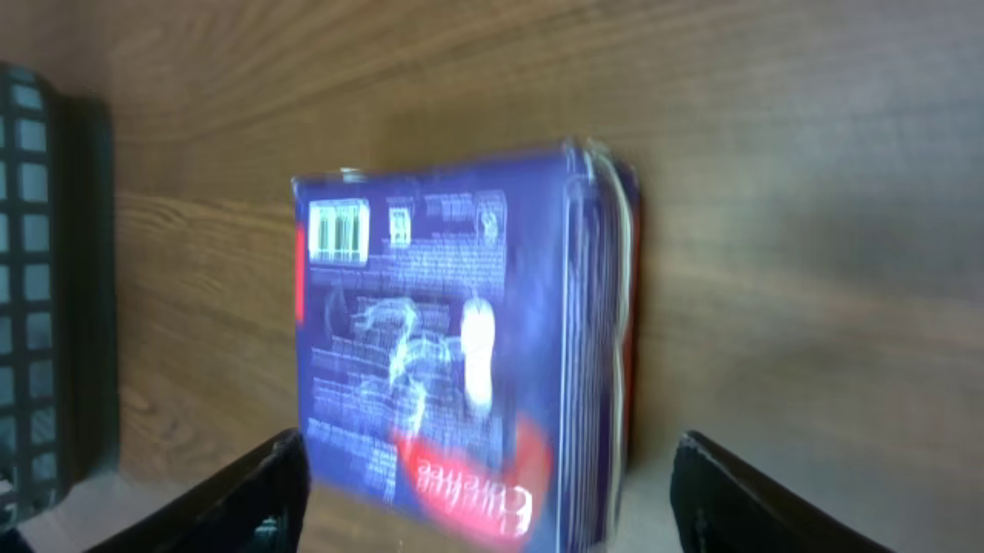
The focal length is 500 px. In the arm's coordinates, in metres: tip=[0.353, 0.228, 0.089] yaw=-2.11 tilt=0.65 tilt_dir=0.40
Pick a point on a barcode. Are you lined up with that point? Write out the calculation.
Barcode: pixel (340, 217)
Where the gripper would land if lowered straight down: (581, 392)
Error right in the picture ≈ -0.089 m
Error up in the picture ≈ 0.050 m
Picture right, in the arm's axes = (cos(yaw), sin(yaw)) = (cos(-2.11), sin(-2.11)) = (-0.513, -0.858)
Picture up, in the arm's axes = (-sin(yaw), cos(yaw)) = (0.858, -0.513)
Move = error right × picture right + error up × picture up = -0.089 × (-0.513, -0.858) + 0.050 × (0.858, -0.513) = (0.089, 0.051) m
Target = tip + move = (0.353, 0.228) + (0.089, 0.051) = (0.442, 0.279) m
Length of the move = √(0.089² + 0.051²) = 0.103 m
Lined up (within 0.02 m)? 0.103 ≥ 0.02, so no
